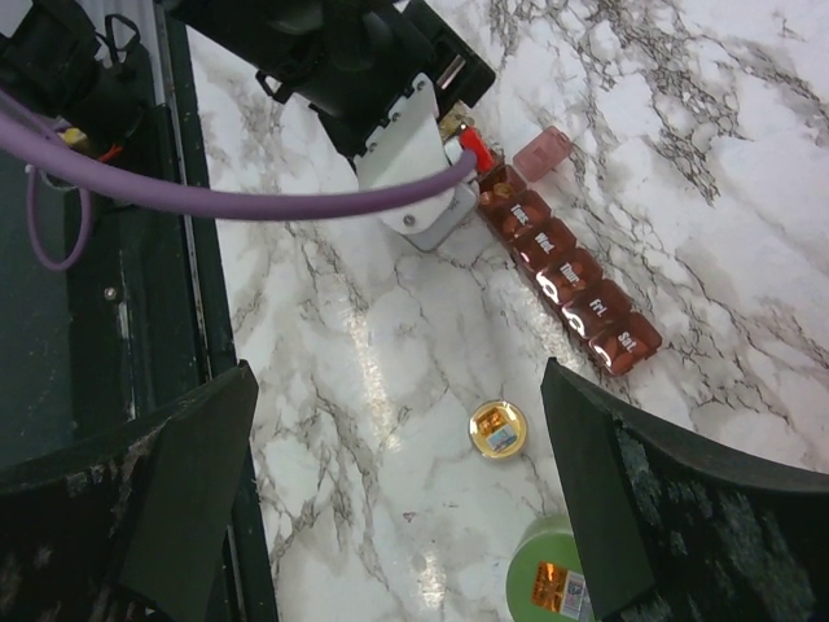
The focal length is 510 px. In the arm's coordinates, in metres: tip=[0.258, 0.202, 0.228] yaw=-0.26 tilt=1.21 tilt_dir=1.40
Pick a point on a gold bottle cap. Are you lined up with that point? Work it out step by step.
Gold bottle cap: pixel (496, 424)
Going straight down, the gripper lands at: (478, 438)
Error right in the picture ≈ 0.012 m
Error up in the picture ≈ 0.008 m
Picture right, in the arm's axes = (cos(yaw), sin(yaw)) = (cos(-0.26), sin(-0.26)) = (0.966, -0.257)
Picture up, in the arm's axes = (-sin(yaw), cos(yaw)) = (0.257, 0.966)
Move = error right * picture right + error up * picture up = 0.012 * (0.966, -0.257) + 0.008 * (0.257, 0.966) = (0.014, 0.005) m
Goal = tip + move = (0.258, 0.202) + (0.014, 0.005) = (0.272, 0.207) m
Length of the move = sqrt(0.014^2 + 0.005^2) = 0.015 m
Lined up (within 0.02 m)? 0.015 < 0.02, so yes
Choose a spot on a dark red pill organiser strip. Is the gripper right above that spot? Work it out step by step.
Dark red pill organiser strip: pixel (567, 279)
Going straight down, the gripper lands at: (478, 438)
Error right in the picture ≈ 0.066 m
Error up in the picture ≈ 0.101 m
Picture right, in the arm's axes = (cos(yaw), sin(yaw)) = (cos(-0.26), sin(-0.26)) = (0.966, -0.257)
Picture up, in the arm's axes = (-sin(yaw), cos(yaw)) = (0.257, 0.966)
Move = error right * picture right + error up * picture up = 0.066 * (0.966, -0.257) + 0.101 * (0.257, 0.966) = (0.090, 0.081) m
Goal = tip + move = (0.258, 0.202) + (0.090, 0.081) = (0.348, 0.283) m
Length of the move = sqrt(0.090^2 + 0.081^2) = 0.121 m
Lined up (within 0.02 m)? 0.121 >= 0.02, so no
